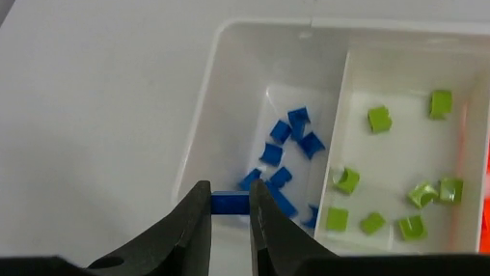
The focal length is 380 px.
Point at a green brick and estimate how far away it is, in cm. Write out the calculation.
Pixel: (374, 222)
Endpoints: (362, 231), (381, 216)
Apparent span = sqrt((381 - 362)^2 + (231 - 216)^2) = 24 px
Real span: about 1.8 cm
Distance from the camera = focal length * real span / apparent span = 380 * 1.8 / 24 = 28.5 cm
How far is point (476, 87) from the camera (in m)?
0.26
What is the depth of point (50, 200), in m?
0.38
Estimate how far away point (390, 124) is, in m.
0.28
